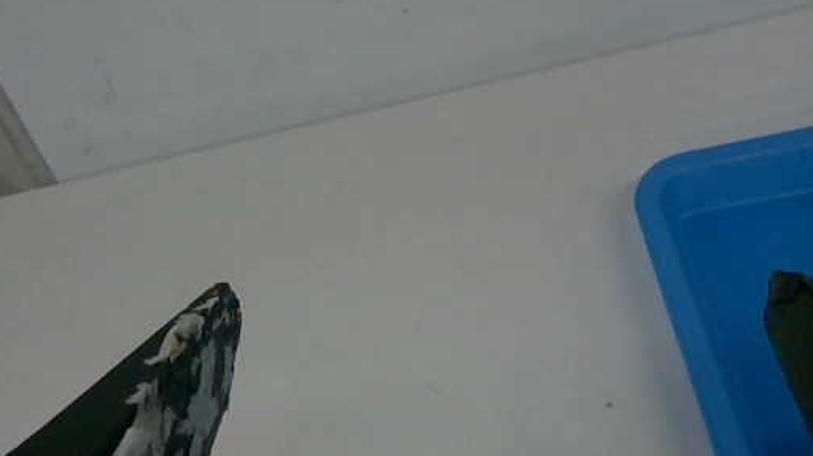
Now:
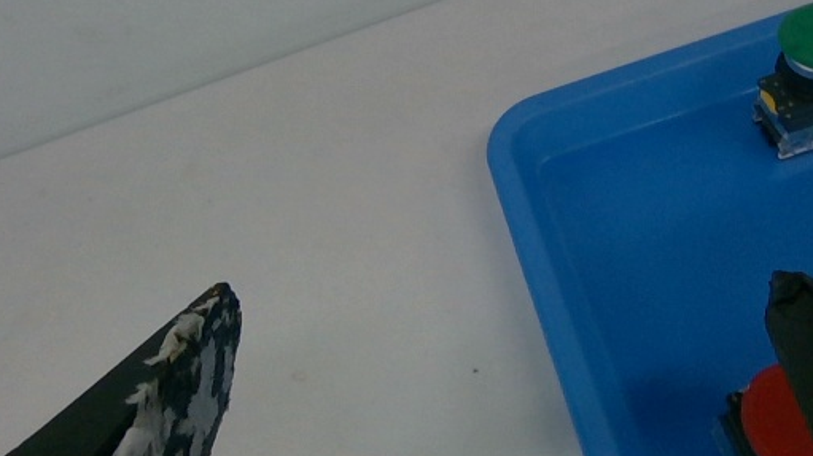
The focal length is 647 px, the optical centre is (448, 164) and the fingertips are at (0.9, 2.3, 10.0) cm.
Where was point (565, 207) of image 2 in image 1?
[708, 262]
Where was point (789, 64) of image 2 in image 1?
out of view
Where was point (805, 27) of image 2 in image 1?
out of view
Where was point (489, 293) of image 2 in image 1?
[628, 333]
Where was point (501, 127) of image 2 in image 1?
[649, 179]
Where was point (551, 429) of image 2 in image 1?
out of view
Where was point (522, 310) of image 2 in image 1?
[663, 352]
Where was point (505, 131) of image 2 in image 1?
[652, 182]
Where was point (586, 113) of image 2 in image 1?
[735, 175]
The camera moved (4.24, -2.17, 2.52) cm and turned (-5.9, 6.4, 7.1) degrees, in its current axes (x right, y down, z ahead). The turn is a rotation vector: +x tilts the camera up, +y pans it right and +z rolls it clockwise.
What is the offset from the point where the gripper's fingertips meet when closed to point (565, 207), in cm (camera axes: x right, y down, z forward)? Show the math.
Match in image 1: (708, 262)
Lens distortion: small
Corrected for the turn = (708, 262) rotated by (5.9, -6.4, -7.1) degrees = (631, 165)
Disparity in x = 631 - 565 = 66 px
Pixels from centre = 631 - 448 = 183 px
Depth = (focal length × move right - pixels from centre × move ahead) / disparity = (647 × 4.24 - 183 × 2.52) / 66 = (2743.28 - 461.16) / 66 = 2282.12 / 66 = 34.6 cm
Right of the camera = (x - centre x) × depth / focal length = (565 - 448) × 34.6 / 647 = 6.3 cm
Down from the camera = (y - centre y) × depth / focal length = (207 - 164) × 34.6 / 647 = 2.3 cm
From the fingertips = (right, down, depth) - fingertips = (6.3, 2.3, 34.6) - (0.9, 2.3, 10.0) = (5.4, 0.0, 24.6) cm
Between the fingers? no
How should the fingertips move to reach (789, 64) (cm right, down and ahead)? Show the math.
Match in image 1: out of view, so can't triangulate
Estimated depth ≈ 28.5 cm
Right of the camera ≈ 15.2 cm
Down from the camera ≈ -4.5 cm
From the fingertips = (right, down, depth) - fingertips = (15.2, -4.5, 28.5) - (0.9, 2.3, 10.0) = (14.3, -6.8, 18.5) cm
Between the fingers? no
